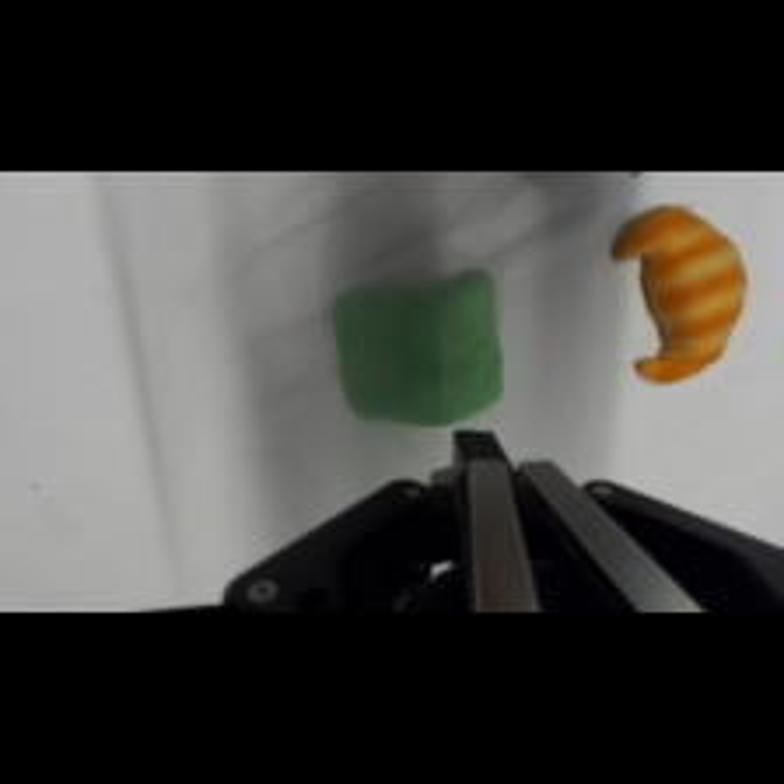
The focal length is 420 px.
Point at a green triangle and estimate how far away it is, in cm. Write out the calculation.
Pixel: (421, 351)
Endpoints: (339, 366), (499, 342)
Size in the image = √((499 − 339)² + (366 − 342)²) = 162 px
Physical size ≈ 9.9 cm
Depth = focal length × physical size / size in the image = 420 × 9.9 / 162 = 25.7 cm
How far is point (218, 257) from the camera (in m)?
0.25
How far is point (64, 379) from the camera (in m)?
0.26
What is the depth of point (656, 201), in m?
0.26
